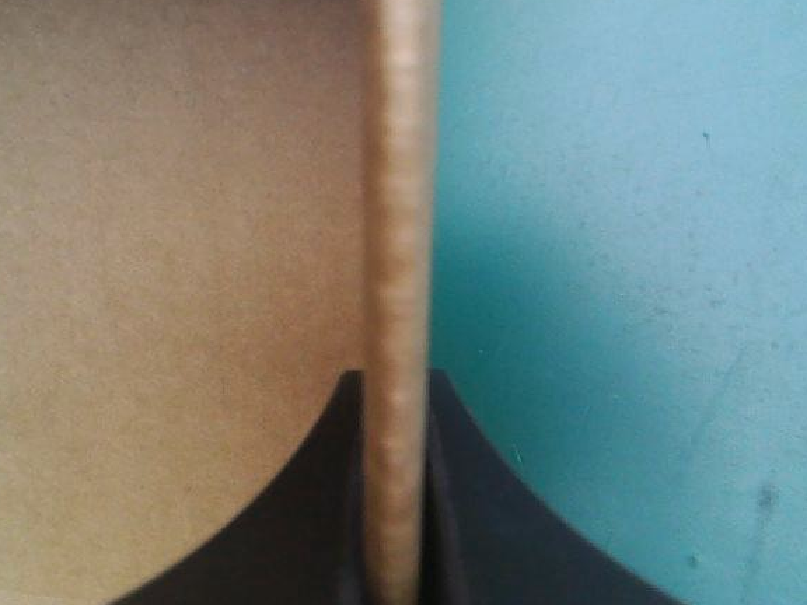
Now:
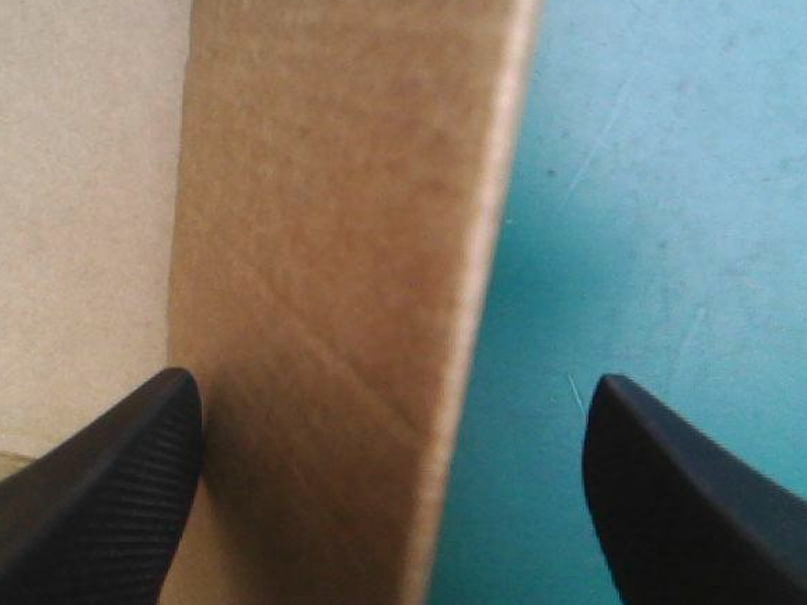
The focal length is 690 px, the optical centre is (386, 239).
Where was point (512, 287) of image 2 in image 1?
[483, 388]
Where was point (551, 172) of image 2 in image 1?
[504, 325]
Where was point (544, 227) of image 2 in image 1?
[500, 354]
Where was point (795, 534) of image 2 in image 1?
on the gripper
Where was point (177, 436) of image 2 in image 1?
on the gripper
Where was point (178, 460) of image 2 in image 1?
on the gripper
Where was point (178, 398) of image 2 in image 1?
on the gripper
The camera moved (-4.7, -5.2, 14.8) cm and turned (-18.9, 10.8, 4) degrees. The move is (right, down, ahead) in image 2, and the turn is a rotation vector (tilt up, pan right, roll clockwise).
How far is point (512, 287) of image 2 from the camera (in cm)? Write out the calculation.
In image 1: (483, 388)
Lens distortion: small
Without the rotation = (483, 388) rotated by (18.9, -10.8, -4) degrees = (353, 155)
Shift in x = 353 - 512 = -159 px
Pixels from centre = 353 - 386 = -33 px
Depth = (focal length · move right - pixels from centre · move ahead) / shift = (690 · (-4.7) - (-33) · 14.8) / (-159) = (-3243 - (-488.4)) / (-159) = -2754.6 / (-159) = 17.3 cm
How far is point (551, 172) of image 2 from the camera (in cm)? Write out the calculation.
In image 1: (504, 325)
Lens distortion: small
Without the rotation = (504, 325) rotated by (18.9, -10.8, -4) degrees = (370, 91)
Shift in x = 370 - 551 = -181 px
Pixels from centre = 370 - 386 = -16 px
Depth = (focal length · move right - pixels from centre · move ahead) / shift = (690 · (-4.7) - (-16) · 14.8) / (-181) = (-3243 - (-236.8)) / (-181) = -3006.2 / (-181) = 16.6 cm
